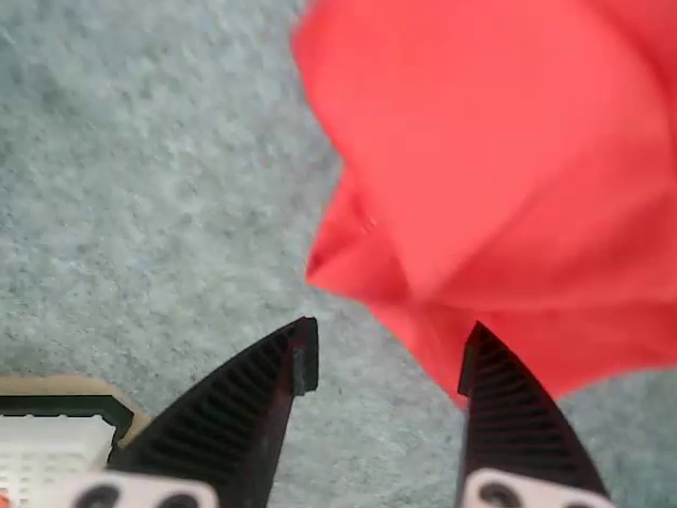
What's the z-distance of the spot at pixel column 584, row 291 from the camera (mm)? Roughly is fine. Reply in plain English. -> I'd estimate 144 millimetres.
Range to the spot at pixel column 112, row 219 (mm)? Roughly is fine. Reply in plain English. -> Looks like 152 millimetres.
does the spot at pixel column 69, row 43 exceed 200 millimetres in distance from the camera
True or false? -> false
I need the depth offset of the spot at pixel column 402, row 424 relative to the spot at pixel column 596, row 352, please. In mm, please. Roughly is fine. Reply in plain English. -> By about 29 millimetres.
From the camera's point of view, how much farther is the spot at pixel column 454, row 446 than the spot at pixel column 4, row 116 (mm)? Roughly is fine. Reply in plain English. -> Approximately 48 millimetres.
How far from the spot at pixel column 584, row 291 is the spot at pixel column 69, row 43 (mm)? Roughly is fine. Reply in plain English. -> About 159 millimetres, straight-line.
